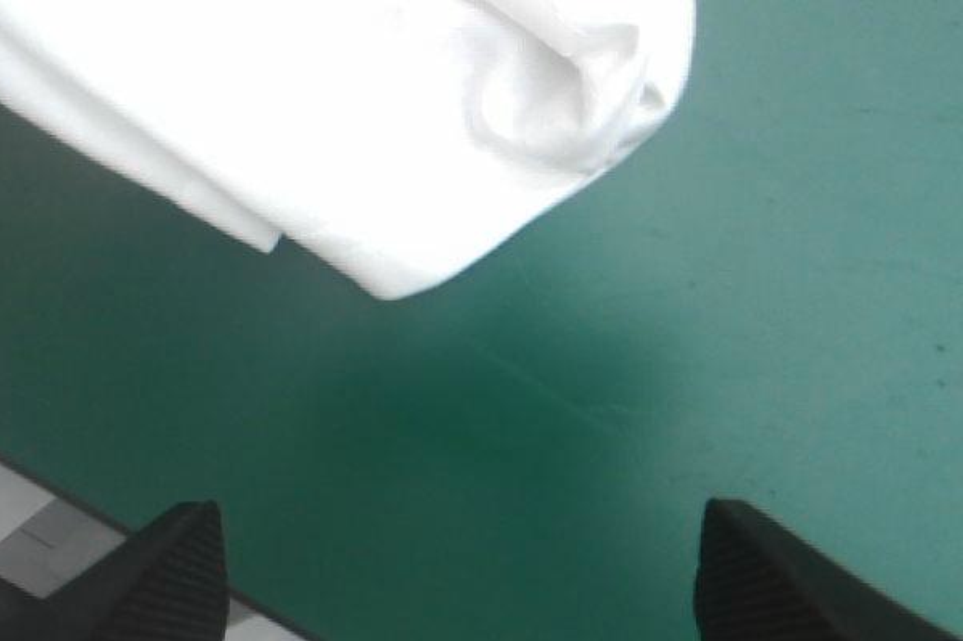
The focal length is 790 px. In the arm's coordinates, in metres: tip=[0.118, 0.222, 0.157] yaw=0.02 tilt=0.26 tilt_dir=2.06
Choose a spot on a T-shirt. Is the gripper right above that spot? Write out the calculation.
T-shirt: pixel (415, 130)
Where the gripper would land: (487, 436)
Gap right in the picture ≈ -0.017 m
Gap up in the picture ≈ 0.072 m
Picture right, in the arm's axes = (cos(yaw), sin(yaw)) = (cos(0.02), sin(0.02)) = (1.000, 0.020)
Picture up, in the arm's axes = (-sin(yaw), cos(yaw)) = (-0.020, 1.000)
Move = gap right × picture right + gap up × picture up = -0.017 × (1.000, 0.020) + 0.072 × (-0.020, 1.000) = (-0.018, 0.072) m
New position = tip + move = (0.118, 0.222) + (-0.018, 0.072) = (0.100, 0.294) m
Length of the move = √((-0.018)² + 0.072²) = 0.074 m
Lined up (within 0.02 m)? 0.074 ≥ 0.02, so no
